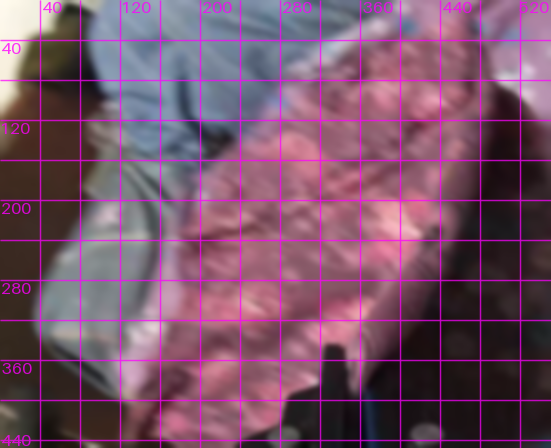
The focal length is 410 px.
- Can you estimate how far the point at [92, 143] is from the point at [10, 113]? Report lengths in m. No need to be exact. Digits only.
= 0.26
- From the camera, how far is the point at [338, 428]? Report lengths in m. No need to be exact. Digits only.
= 0.08
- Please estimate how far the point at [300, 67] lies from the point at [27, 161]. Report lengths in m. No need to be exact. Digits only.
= 0.72
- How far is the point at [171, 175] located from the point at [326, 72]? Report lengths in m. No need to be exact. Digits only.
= 0.40
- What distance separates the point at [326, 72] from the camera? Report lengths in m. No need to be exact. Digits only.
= 0.57
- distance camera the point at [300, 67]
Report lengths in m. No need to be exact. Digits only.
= 0.61
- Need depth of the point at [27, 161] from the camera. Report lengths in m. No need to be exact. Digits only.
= 0.89
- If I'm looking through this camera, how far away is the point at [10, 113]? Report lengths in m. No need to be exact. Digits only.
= 0.88
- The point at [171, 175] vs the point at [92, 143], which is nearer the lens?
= point at [171, 175]
